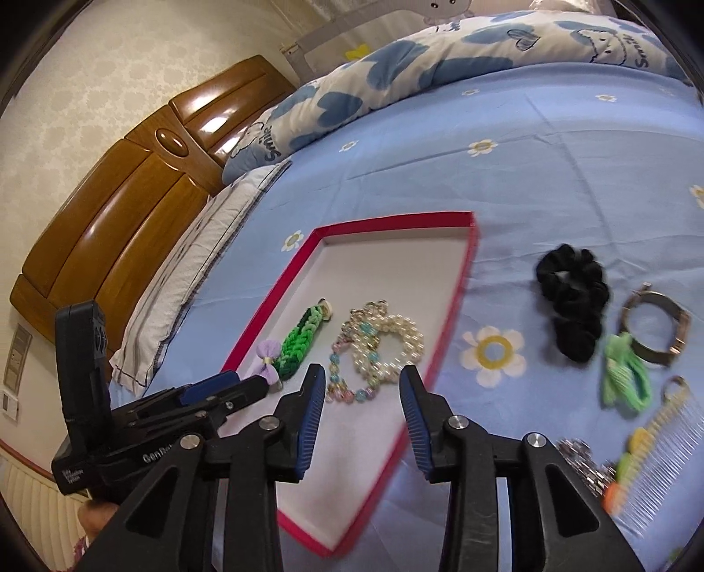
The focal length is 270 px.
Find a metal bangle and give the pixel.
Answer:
(656, 326)

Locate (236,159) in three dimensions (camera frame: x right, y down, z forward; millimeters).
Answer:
(-436, -514, 802)

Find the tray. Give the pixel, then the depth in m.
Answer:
(458,286), 0.186 m

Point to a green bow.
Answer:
(623, 374)

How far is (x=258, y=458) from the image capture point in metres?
0.062

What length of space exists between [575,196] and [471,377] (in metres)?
0.209

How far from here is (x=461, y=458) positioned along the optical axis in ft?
0.205

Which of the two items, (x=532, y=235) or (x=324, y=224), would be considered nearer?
(x=532, y=235)

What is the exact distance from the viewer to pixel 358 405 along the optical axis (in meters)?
0.194

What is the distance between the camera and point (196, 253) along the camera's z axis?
0.557m

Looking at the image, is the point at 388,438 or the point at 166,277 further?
the point at 166,277

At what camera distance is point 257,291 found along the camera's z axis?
0.375 metres

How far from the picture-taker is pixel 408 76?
1.773ft

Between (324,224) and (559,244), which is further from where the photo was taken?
(324,224)

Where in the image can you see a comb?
(651, 445)

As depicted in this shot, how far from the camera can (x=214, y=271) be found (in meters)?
0.544

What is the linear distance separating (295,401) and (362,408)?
0.351 feet

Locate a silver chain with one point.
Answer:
[581, 462]

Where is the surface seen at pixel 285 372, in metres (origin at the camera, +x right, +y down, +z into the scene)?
(-0.067, 0.065, 0.242)

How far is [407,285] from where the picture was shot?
240 millimetres

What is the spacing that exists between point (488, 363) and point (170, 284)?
24.74 inches

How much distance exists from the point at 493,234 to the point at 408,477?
0.211 metres

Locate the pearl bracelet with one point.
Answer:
(383, 346)
